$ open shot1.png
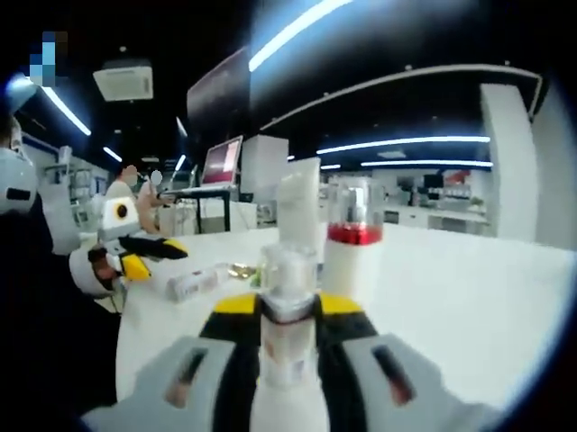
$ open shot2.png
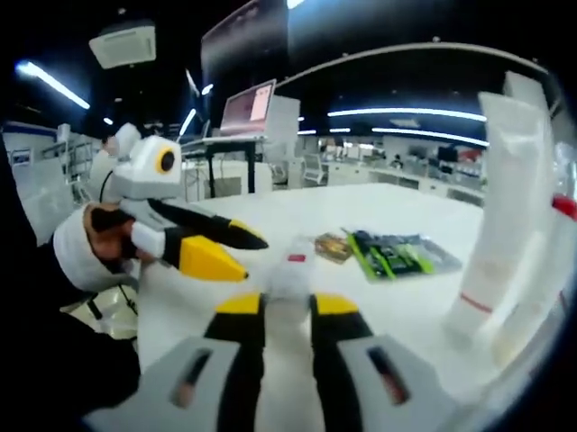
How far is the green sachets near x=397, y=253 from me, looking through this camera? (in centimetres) It's 23 centimeters away.
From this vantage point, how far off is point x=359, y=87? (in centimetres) Roughly 330 centimeters.
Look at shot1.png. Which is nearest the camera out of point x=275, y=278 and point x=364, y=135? point x=275, y=278
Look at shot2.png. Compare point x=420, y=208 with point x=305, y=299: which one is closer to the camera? The closer one is point x=305, y=299.
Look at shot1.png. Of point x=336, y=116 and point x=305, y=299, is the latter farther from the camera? no
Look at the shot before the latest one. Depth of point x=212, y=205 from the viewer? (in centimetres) Roughly 200 centimeters from the viewpoint.
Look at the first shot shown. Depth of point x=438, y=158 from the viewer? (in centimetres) About 381 centimeters from the camera.
